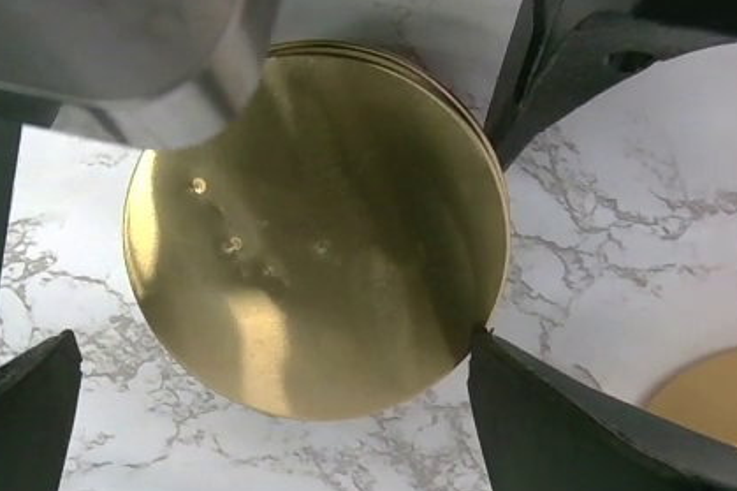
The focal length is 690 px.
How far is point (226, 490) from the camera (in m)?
0.253
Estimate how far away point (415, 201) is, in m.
0.137
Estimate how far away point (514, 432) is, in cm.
12.3
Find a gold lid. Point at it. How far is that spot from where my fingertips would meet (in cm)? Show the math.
Where the fingertips would meet: at (273, 360), depth: about 14.9 cm
Gold lid: at (317, 252), depth: about 14.2 cm
Forward = object depth - fingertip depth = 14.2 - 14.9 = -0.7 cm
Right of the fingertips: about 0.9 cm
Down from the fingertips: about -2.3 cm
Total distance = sqrt(forward^2 + right^2 + down^2) = sqrt((-0.7)^2 + 0.9^2 + (-2.3)^2) = 2.6 cm
